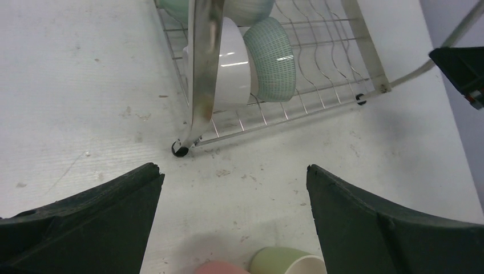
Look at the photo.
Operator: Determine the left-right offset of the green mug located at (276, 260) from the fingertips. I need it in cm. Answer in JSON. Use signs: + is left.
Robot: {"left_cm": -4.8}
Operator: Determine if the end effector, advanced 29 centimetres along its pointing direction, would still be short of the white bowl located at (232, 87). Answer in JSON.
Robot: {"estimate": false}
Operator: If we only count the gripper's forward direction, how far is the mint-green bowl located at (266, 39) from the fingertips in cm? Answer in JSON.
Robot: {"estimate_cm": 19.0}
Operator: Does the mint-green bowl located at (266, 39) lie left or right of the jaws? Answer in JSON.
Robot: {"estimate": "right"}
